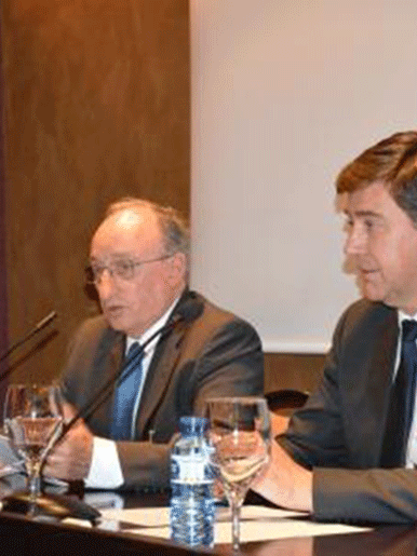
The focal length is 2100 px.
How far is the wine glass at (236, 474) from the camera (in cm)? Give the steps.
Endpoints: (222, 398), (236, 550)
Physical size ≈ 23.1 cm
Apparent size = √((236 − 222)² + (550 − 398)²) = 153 px
Depth = focal length × physical size / apparent size = 2100 × 23.1 / 153 = 317.1 cm
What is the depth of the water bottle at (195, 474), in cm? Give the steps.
Endpoints: (192, 416), (191, 546)
Physical size ≈ 20.2 cm
Apparent size = √((192 − 191)² + (546 − 416)²) = 130 px
Depth = focal length × physical size / apparent size = 2100 × 20.2 / 130 = 326.3 cm
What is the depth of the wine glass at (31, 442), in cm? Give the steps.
Endpoints: (33, 384), (33, 515)
Physical size ≈ 24.6 cm
Apparent size = 515 − 384 = 131 px
Depth = focal length × physical size / apparent size = 2100 × 24.6 / 131 = 394.4 cm
